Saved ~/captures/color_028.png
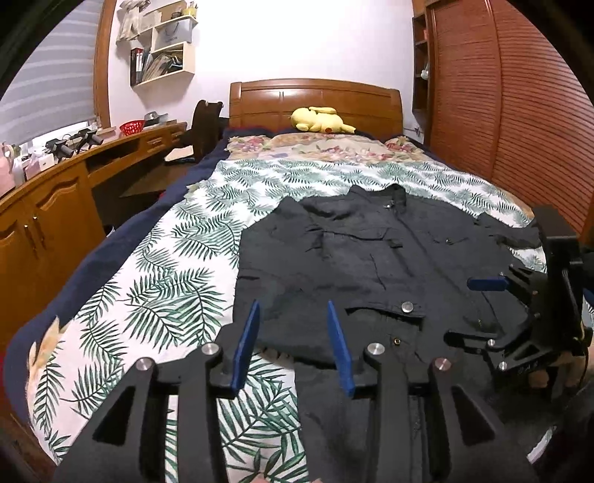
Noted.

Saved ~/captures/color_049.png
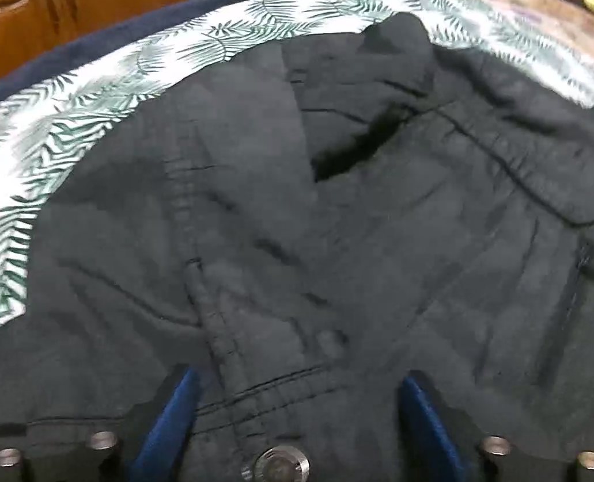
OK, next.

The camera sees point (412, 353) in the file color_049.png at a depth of 0.12 m.
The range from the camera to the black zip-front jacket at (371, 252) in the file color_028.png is 0.37 m.
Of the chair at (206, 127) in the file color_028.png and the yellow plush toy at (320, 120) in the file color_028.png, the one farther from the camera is the yellow plush toy.
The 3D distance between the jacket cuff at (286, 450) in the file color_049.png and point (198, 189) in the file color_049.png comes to 0.12 m.
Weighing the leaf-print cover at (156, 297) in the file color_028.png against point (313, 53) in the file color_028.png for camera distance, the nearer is the leaf-print cover at (156, 297) in the file color_028.png.
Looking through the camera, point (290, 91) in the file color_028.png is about 1.54 m away.
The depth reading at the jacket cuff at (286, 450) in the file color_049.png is 0.09 m.
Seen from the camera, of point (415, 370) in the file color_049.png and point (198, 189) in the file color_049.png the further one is point (198, 189) in the file color_049.png.
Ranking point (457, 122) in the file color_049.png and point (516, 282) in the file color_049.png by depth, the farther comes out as point (457, 122) in the file color_049.png.
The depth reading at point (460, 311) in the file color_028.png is 0.25 m.
